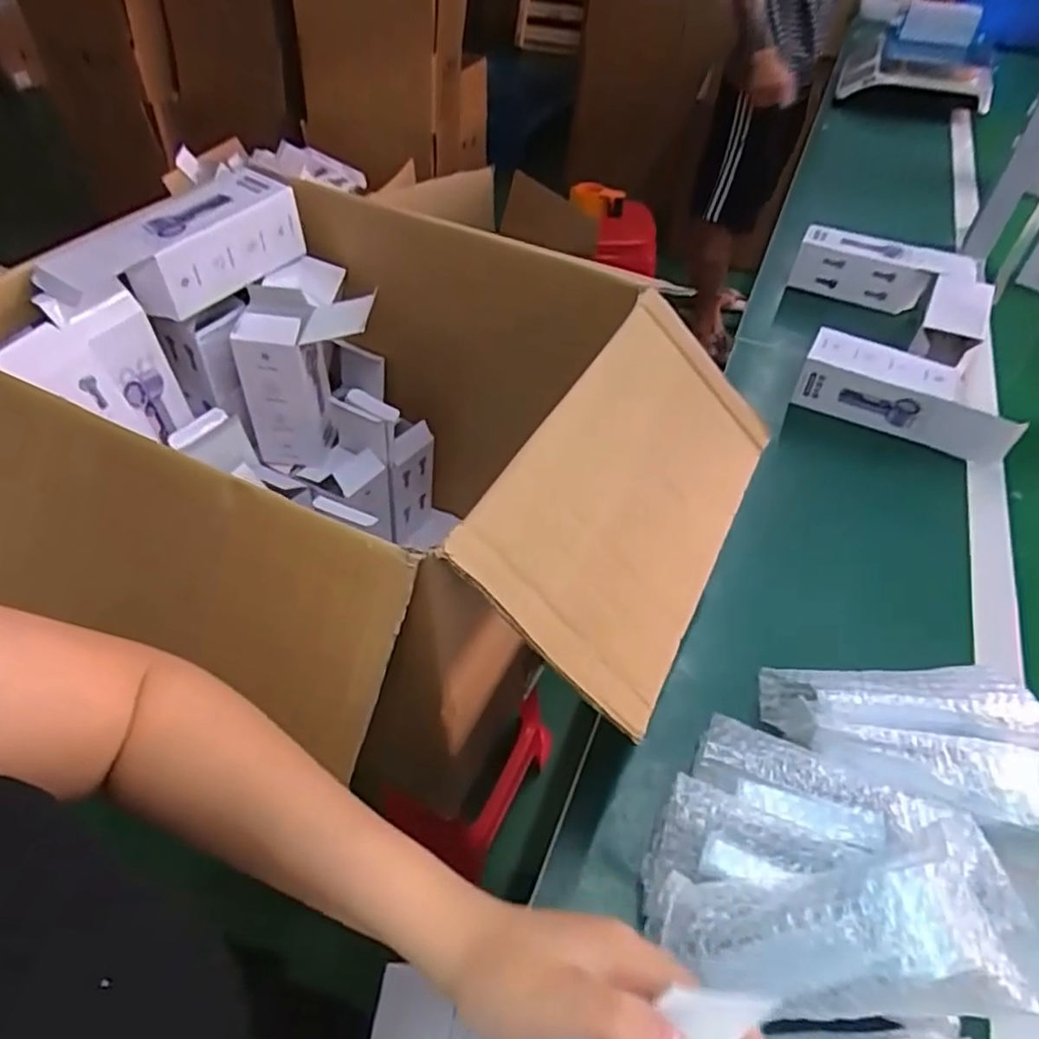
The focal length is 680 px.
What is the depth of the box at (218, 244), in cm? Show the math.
Opposite edges: (130, 286), (294, 195)
Real size ≈ 18.6 cm
Size in pixels = √((294 − 130)² + (286 − 195)²) = 188 px
Distance from the camera = focal length × real size / size in pixels = 680 × 18.6 / 188 = 67.3 cm
